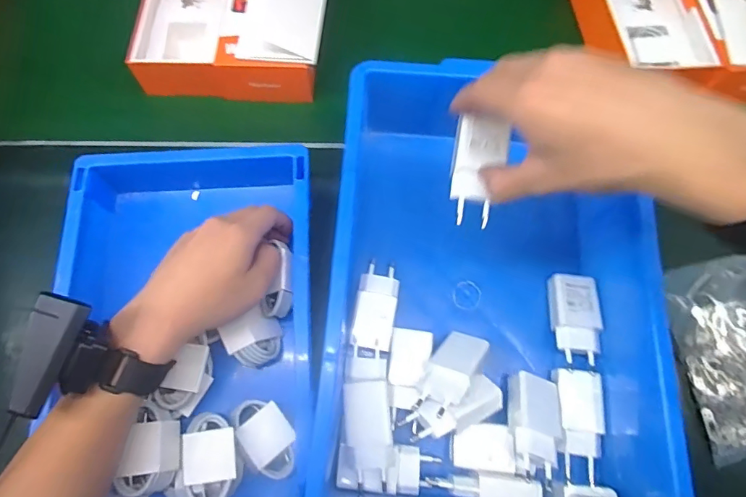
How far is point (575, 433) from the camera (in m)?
0.366
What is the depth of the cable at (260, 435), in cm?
37.0
